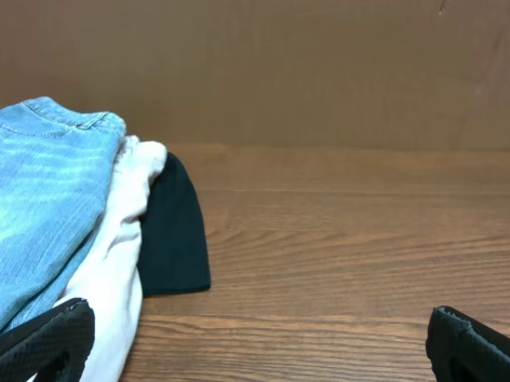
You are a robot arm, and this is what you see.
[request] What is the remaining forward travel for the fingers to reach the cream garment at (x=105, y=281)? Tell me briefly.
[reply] 0.144 metres from the fingertips.
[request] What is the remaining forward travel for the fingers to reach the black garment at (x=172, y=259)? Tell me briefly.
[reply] 0.207 metres from the fingertips.
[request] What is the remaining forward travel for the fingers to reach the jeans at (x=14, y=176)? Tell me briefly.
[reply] 0.258 metres from the fingertips.
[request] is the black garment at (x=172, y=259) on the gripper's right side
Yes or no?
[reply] no
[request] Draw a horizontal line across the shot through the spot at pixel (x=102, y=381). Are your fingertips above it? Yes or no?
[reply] Yes.
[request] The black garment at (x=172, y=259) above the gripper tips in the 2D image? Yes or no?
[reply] Yes.
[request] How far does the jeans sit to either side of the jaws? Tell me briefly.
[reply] Should be 0.256 metres left.
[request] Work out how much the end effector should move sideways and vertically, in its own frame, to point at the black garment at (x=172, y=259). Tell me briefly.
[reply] Go 0.089 metres left and 0.133 metres down.
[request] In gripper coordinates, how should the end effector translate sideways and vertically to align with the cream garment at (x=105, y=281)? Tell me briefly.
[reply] Move the gripper 0.123 metres left and 0.107 metres down.
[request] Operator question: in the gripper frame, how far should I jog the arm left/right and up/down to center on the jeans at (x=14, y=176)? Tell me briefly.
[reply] You'd move 0.256 metres left and 0.067 metres down.
